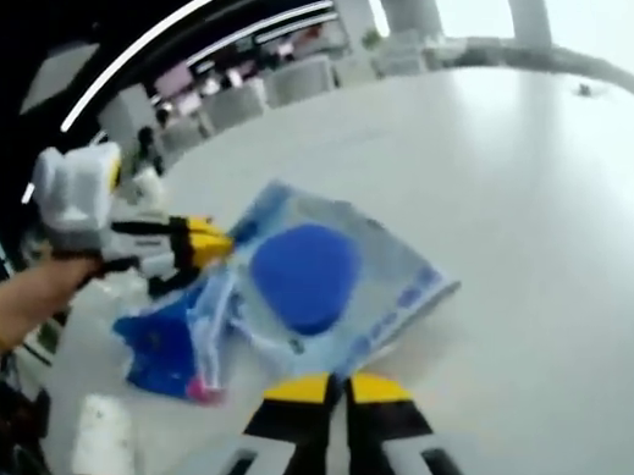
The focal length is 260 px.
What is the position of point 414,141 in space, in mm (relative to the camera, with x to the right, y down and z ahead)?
(138, -142, 339)

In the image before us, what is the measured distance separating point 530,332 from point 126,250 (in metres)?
0.296

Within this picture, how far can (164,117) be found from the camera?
2276 millimetres

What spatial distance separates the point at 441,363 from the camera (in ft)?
0.411

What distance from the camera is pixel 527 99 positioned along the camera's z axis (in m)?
0.384

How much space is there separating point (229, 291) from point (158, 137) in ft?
9.273

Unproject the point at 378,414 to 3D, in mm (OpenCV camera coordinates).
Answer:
(19, 57, 68)

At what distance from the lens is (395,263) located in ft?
0.512

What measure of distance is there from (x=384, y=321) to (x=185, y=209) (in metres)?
0.442

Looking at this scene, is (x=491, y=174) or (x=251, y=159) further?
(x=251, y=159)

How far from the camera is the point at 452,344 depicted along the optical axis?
0.429 feet

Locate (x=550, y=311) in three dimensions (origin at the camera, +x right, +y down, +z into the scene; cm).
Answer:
(15.3, 4.5, 11.4)

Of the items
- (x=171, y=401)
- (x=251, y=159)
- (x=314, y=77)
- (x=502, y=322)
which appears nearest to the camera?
(x=502, y=322)

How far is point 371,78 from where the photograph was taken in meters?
2.509

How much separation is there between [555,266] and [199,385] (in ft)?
0.916

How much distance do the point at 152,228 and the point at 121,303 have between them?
195 mm

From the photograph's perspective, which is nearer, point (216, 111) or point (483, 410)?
point (483, 410)

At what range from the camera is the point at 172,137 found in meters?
2.358

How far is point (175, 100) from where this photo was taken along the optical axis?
8.815 feet

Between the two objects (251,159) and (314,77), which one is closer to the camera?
(251,159)

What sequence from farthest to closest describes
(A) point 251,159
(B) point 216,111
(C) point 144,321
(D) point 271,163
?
(B) point 216,111 → (A) point 251,159 → (D) point 271,163 → (C) point 144,321

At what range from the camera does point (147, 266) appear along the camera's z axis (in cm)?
17.9

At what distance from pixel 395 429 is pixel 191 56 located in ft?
18.290
